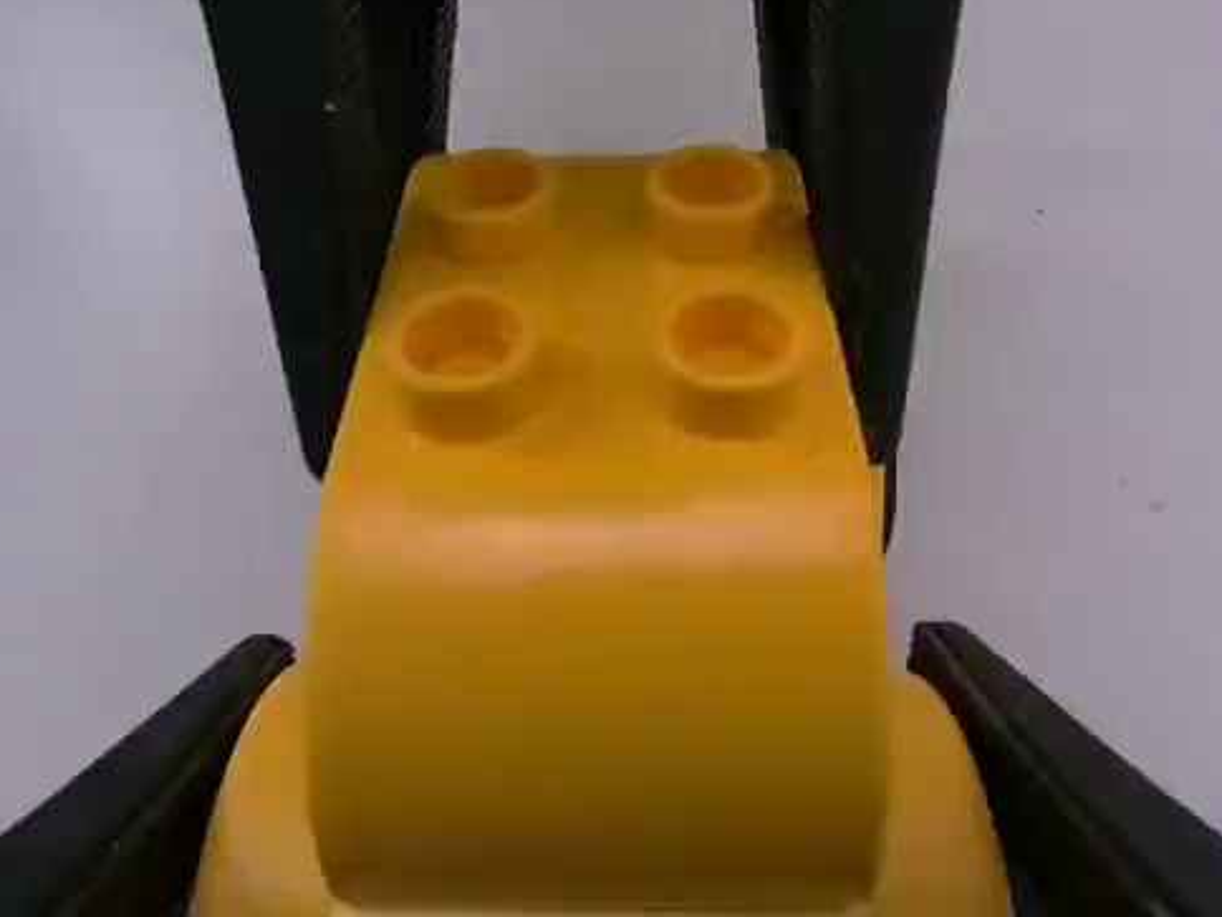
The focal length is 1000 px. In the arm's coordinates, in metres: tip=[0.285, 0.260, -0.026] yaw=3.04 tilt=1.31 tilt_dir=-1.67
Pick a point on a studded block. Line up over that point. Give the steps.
Studded block: at (597, 524)
Going straight down, the gripper lands at: (613, 685)
Offset right in the image ≈ -0.002 m
Offset up in the image ≈ -0.013 m (measured in the arm's xy plane; from this camera angle, the point appears above the landing spot)
Image right, in the arm's axes = (cos(yaw), sin(yaw)) = (cos(3.04), sin(3.04)) = (-0.995, 0.101)
Image up, in the arm's axes = (-sin(yaw), cos(yaw)) = (-0.101, -0.995)
Move = offset right · image right + offset up · image up = -0.002 · (-0.995, 0.101) + (-0.013) · (-0.101, -0.995) = (0.003, 0.013) m
Target = tip + move = (0.285, 0.260) + (0.003, 0.013) = (0.288, 0.273) m
Distance to move = √(0.003² + 0.013²) = 0.013 m
Lined up before the move (within 0.02 m)? 0.013 < 0.02, so yes
